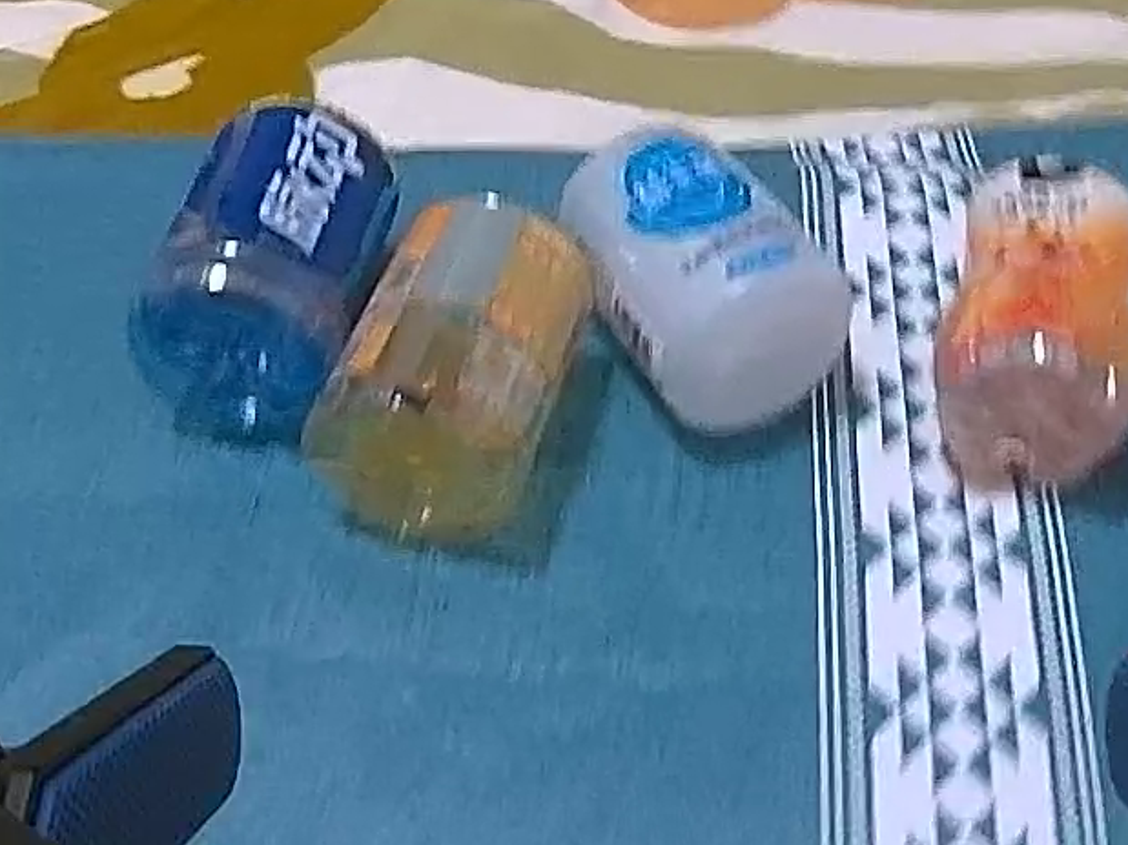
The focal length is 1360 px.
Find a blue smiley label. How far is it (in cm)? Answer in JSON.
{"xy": [676, 192], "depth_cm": 37.4}
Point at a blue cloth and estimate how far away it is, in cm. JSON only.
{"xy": [545, 793], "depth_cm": 31.6}
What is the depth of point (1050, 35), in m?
0.805
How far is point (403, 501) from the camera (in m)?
0.354
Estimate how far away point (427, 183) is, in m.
0.475
